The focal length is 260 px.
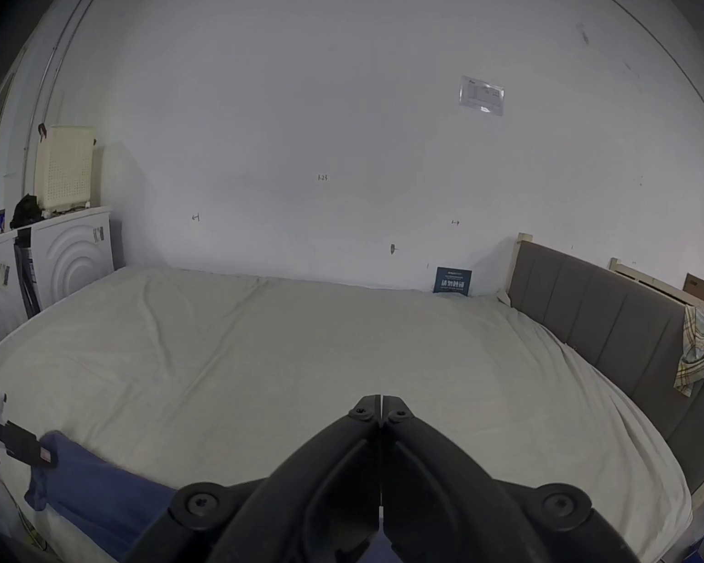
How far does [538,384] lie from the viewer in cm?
48.6

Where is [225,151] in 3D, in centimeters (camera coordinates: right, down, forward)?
(-61.1, -60.8, 104.7)

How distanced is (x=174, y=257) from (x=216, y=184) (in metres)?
0.466

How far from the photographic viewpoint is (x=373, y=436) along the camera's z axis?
8.3 centimetres

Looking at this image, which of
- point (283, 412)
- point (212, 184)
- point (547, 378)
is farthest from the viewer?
point (212, 184)

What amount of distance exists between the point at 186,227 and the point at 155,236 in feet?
0.798

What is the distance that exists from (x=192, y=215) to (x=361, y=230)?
85.9cm

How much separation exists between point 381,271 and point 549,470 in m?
1.000

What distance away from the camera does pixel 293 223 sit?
113.4cm

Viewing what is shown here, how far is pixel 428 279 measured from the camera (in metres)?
1.179

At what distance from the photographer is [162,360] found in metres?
0.495

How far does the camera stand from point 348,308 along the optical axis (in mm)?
894

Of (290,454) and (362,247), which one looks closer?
(290,454)

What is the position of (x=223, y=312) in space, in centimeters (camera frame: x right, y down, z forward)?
(-41.7, 9.5, 77.1)

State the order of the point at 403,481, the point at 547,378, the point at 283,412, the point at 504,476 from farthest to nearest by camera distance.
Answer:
the point at 547,378
the point at 283,412
the point at 504,476
the point at 403,481

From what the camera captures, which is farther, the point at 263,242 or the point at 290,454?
the point at 263,242

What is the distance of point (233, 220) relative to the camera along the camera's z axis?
1.142m

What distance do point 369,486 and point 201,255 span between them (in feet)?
4.532

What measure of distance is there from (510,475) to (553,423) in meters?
0.177

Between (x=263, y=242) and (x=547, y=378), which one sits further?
(x=263, y=242)

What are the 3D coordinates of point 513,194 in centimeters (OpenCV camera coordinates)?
(76.3, -42.6, 103.4)

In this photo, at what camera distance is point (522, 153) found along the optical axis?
3.175 ft

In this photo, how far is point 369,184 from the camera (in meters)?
1.072
